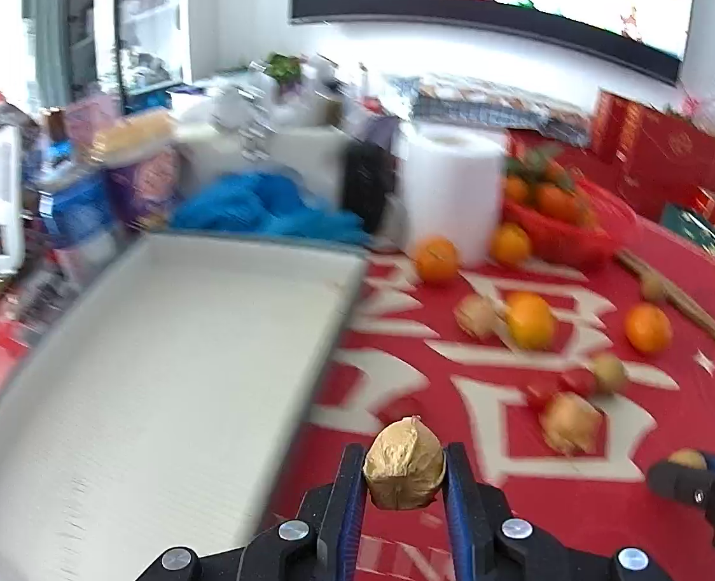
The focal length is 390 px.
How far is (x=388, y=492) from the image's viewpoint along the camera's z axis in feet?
0.31

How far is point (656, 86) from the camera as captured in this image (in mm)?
1317

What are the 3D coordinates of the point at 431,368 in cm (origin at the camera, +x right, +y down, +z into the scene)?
(4.4, 4.6, 22.9)

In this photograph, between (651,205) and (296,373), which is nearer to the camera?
(296,373)

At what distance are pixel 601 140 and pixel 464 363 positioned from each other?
60.19 inches

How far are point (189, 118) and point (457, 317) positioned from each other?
344 millimetres

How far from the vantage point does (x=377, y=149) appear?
0.31 meters

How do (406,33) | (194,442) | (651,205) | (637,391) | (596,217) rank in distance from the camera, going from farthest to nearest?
1. (406,33)
2. (651,205)
3. (596,217)
4. (637,391)
5. (194,442)

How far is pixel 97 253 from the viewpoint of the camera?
270 mm

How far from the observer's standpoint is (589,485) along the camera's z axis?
0.16m

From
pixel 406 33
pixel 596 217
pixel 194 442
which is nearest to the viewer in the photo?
pixel 194 442

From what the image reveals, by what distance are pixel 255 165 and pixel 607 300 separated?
325mm

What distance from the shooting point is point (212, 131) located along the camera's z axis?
33.0 centimetres

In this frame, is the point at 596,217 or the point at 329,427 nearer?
the point at 329,427

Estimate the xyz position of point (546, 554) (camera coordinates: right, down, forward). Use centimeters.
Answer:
(3.5, 4.9, 5.5)

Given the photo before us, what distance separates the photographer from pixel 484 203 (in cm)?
29.5

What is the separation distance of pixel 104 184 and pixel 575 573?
0.36 metres

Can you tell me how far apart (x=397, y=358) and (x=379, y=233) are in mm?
150

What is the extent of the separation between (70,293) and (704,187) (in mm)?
1851

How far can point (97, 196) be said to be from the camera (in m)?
0.26

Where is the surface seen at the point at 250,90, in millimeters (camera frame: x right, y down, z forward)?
(-91, -167, 286)

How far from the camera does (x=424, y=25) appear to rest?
4.976 feet

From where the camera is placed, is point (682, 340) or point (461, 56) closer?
point (682, 340)
